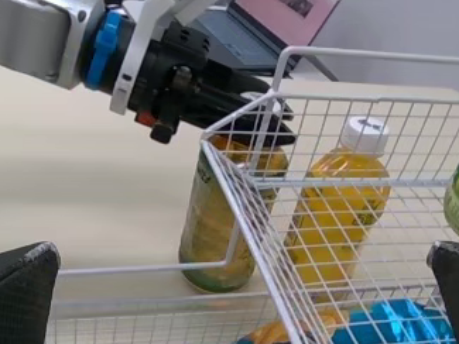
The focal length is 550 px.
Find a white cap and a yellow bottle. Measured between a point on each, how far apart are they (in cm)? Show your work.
White cap: pixel (365, 136), depth ≈ 35.3 cm
Yellow bottle: pixel (334, 219), depth ≈ 36.7 cm
Gap in the image plane ≈ 5.6 cm
Depth gap = 36.7 - 35.3 = 1.4 cm
Distance = √(gap in the image plane² + depth gap²) = √(5.6² + 1.4²) = 5.8 cm
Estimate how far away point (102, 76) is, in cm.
33.4
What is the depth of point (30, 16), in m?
0.31
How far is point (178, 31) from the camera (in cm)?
32.9
